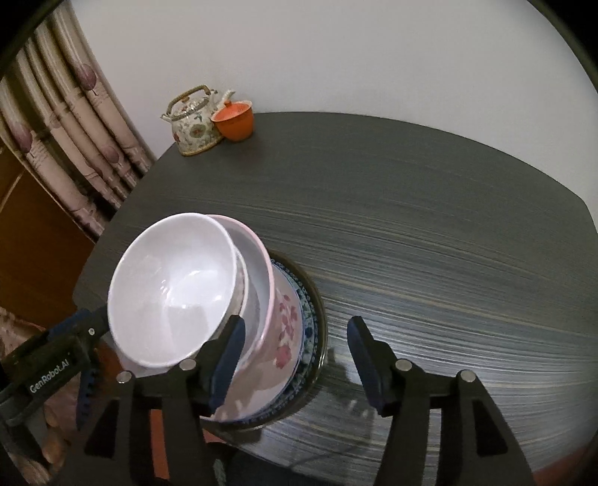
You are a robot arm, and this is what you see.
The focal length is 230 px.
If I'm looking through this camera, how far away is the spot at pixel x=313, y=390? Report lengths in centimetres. 19.3 centimetres.
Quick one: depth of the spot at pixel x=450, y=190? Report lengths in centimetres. 27.8 centimetres.
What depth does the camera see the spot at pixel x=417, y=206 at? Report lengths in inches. 10.8 inches.
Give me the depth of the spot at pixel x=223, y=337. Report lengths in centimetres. 9.5 centimetres.
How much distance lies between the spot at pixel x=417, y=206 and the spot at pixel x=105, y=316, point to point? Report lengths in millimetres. 359 millimetres.
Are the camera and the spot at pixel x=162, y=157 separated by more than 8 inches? Yes.
